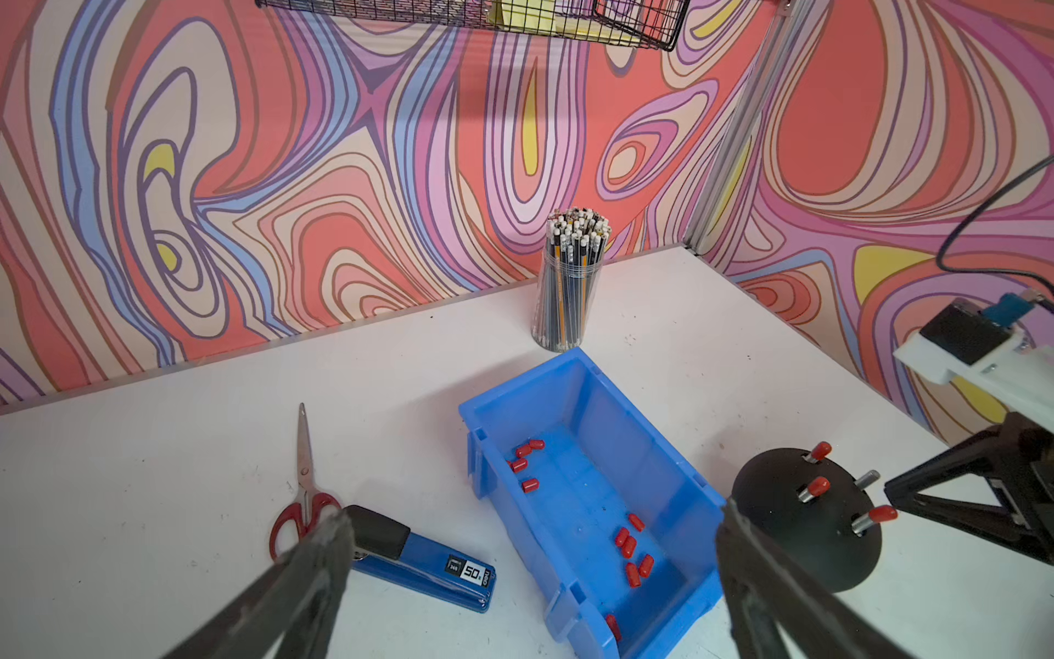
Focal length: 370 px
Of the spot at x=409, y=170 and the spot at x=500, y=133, the spot at x=500, y=133 is higher.
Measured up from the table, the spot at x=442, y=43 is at thirty-three centimetres.
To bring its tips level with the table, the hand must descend thirty centimetres.
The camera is forty centimetres above the table.
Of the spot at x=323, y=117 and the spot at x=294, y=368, the spot at x=294, y=368 is lower.
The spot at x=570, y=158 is nineteen centimetres above the table.
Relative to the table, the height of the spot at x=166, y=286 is ten centimetres.
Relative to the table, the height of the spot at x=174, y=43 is thirty-three centimetres.
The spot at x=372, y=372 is zero centimetres above the table.
